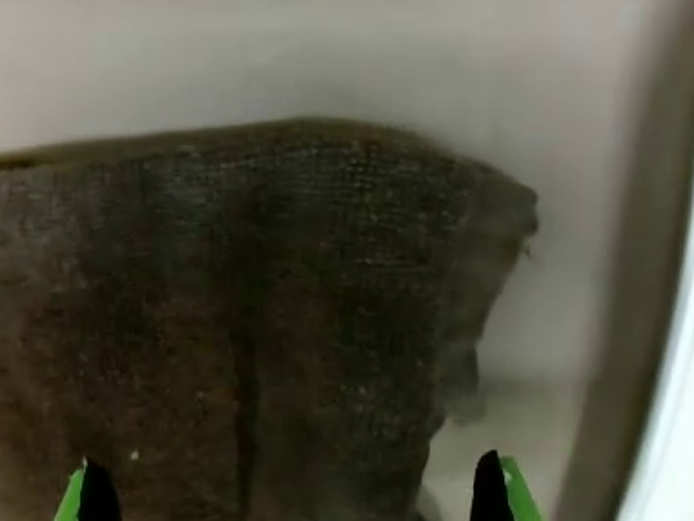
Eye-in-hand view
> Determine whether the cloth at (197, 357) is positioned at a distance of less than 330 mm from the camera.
yes
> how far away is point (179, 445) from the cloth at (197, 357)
I get 23 mm.
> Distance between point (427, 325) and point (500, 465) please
About 32 mm, straight-line.
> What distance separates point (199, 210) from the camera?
The camera is 129 mm from point (199, 210).
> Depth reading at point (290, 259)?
The camera is 131 mm from point (290, 259).
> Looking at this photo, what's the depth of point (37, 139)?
131 mm, roughly.
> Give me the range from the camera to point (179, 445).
I'd say 143 mm.
